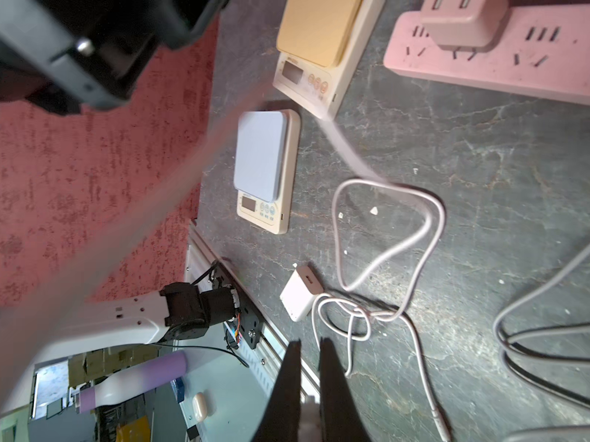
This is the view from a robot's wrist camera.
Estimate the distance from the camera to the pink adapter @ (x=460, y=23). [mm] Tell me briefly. About 148 millimeters.
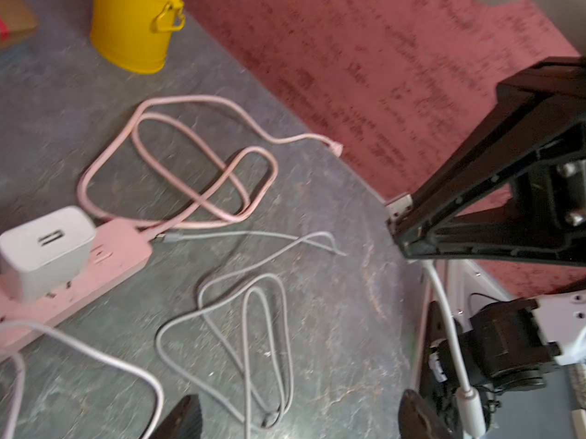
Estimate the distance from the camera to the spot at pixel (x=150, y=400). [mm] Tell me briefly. About 248 millimeters.
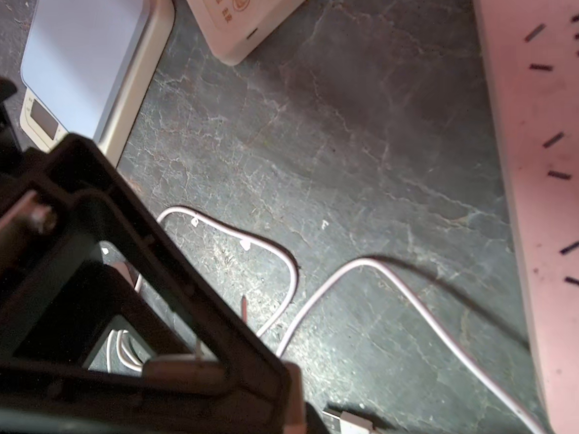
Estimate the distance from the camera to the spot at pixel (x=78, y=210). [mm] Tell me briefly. About 72 millimeters.
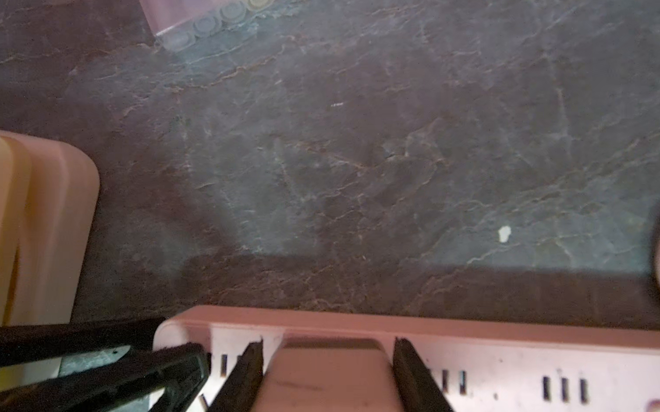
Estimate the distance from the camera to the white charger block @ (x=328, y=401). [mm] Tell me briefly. About 73 millimeters.
